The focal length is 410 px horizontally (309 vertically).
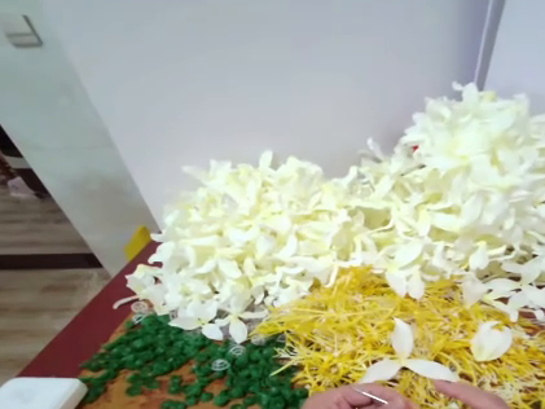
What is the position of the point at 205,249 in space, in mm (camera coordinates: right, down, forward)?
(-71, 69, 474)

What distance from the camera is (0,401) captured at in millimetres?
355

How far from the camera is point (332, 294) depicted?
15.32 inches

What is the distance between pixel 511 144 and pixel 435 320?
9.71 inches

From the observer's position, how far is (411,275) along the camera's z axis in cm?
40.1

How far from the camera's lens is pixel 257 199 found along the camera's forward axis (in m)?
0.490

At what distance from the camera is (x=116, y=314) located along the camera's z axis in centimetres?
50.9

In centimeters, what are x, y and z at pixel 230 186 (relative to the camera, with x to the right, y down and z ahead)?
(-4.3, -2.3, 50.2)

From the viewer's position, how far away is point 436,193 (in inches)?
19.22

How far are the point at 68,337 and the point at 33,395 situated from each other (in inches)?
4.96

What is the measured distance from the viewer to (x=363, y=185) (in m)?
0.511

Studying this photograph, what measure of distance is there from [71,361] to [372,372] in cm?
32.6

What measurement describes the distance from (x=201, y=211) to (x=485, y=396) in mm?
397

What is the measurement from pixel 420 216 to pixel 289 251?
0.525ft

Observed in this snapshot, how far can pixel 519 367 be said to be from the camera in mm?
300

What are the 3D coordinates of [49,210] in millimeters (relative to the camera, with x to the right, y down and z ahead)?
(-1857, 132, 4024)

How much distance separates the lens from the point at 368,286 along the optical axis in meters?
0.428
